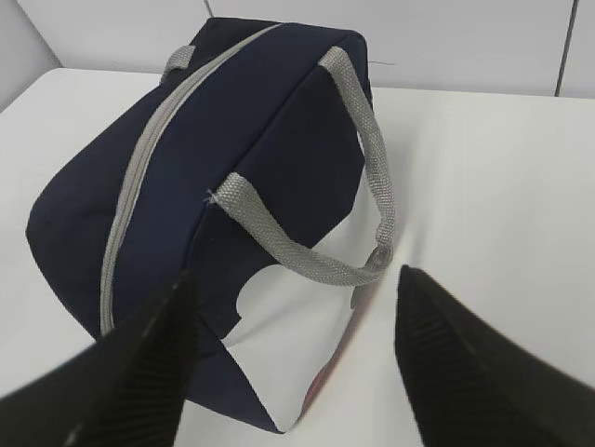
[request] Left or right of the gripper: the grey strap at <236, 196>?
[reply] Left
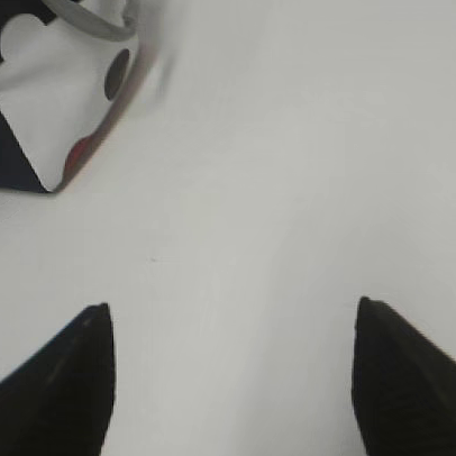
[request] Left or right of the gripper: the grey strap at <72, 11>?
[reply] Left
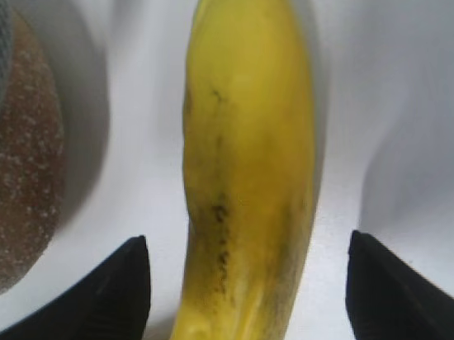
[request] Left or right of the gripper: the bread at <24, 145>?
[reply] Left
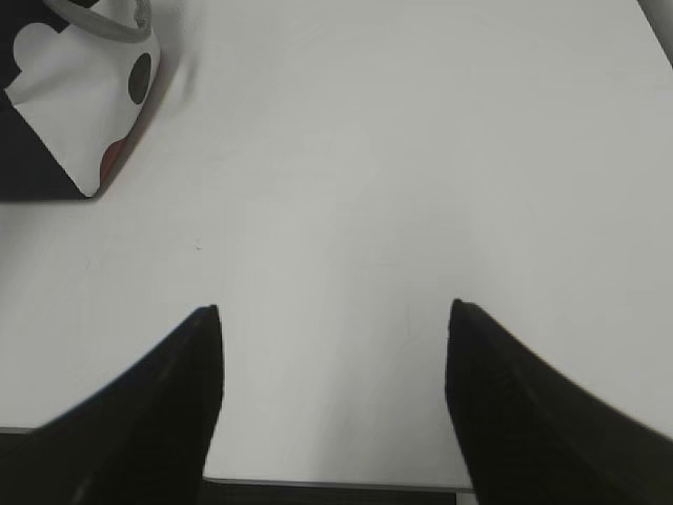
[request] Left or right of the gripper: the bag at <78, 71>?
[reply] Left
